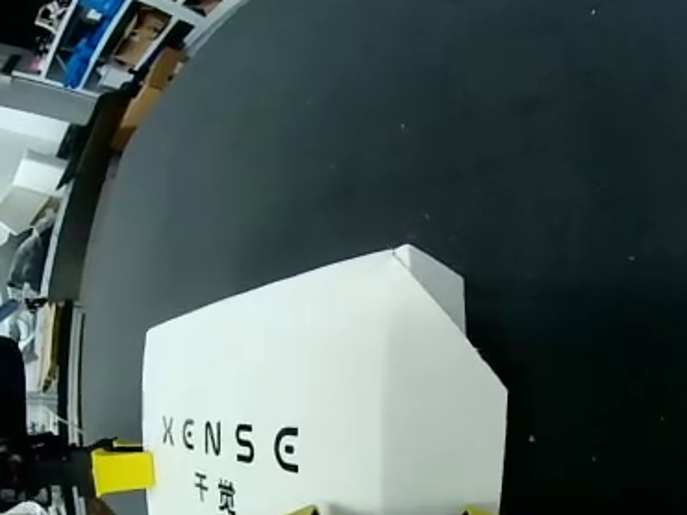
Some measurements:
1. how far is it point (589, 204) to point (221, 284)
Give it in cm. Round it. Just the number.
23
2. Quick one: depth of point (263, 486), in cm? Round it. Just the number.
13
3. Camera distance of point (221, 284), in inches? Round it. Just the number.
10
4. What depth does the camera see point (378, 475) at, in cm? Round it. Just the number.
9
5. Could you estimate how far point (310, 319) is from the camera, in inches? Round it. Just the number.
5
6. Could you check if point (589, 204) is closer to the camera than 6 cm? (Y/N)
N
